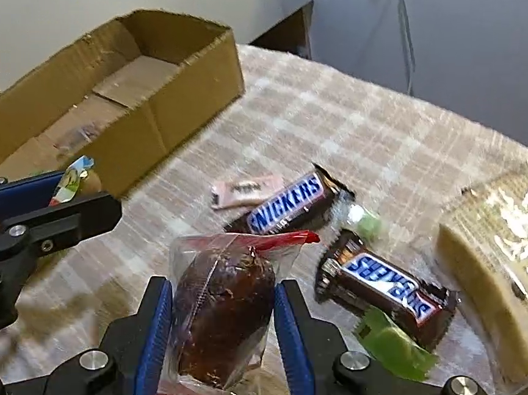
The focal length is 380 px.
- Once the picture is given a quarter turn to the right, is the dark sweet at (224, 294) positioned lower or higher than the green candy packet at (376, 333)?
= higher
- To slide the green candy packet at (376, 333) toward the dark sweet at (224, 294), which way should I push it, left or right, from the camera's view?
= left
